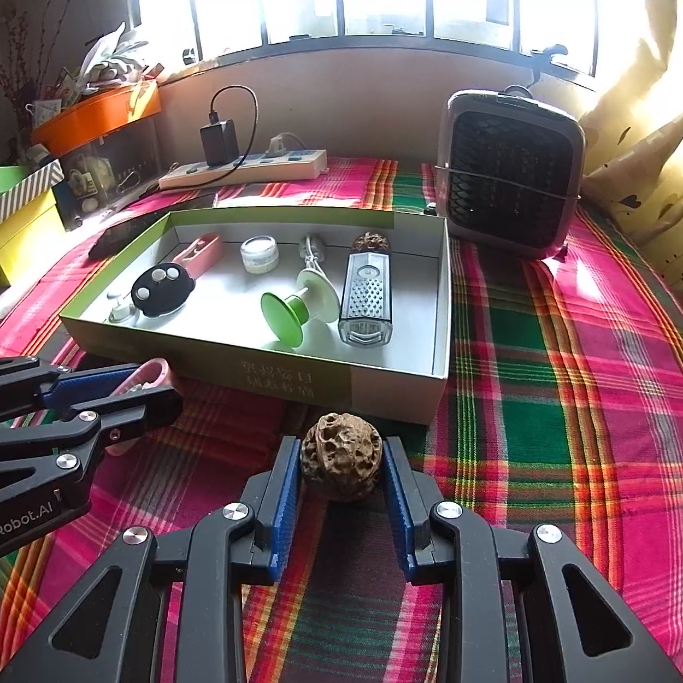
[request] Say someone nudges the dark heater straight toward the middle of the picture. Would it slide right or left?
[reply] left
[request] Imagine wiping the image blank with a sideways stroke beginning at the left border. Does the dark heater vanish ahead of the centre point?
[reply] no
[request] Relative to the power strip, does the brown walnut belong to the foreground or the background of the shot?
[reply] the foreground
